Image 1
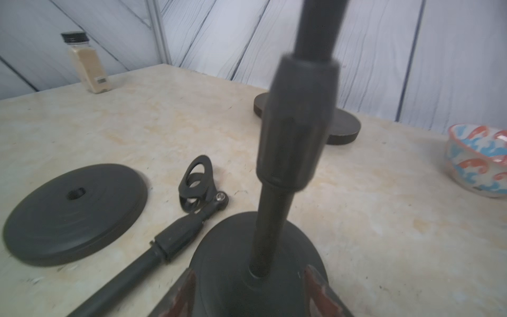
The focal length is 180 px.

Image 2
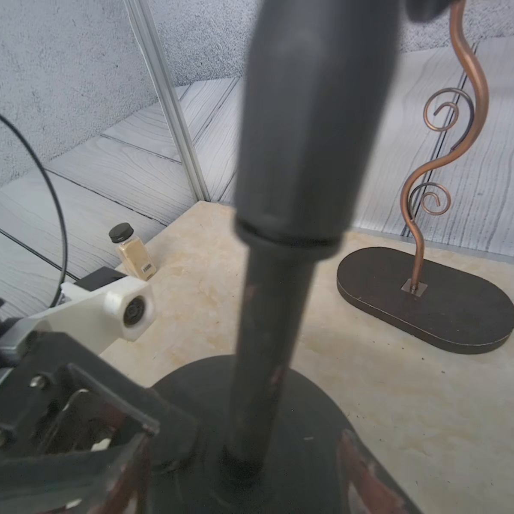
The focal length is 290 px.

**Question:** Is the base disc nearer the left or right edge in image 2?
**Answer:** right

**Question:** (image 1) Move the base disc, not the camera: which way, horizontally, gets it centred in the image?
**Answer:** right

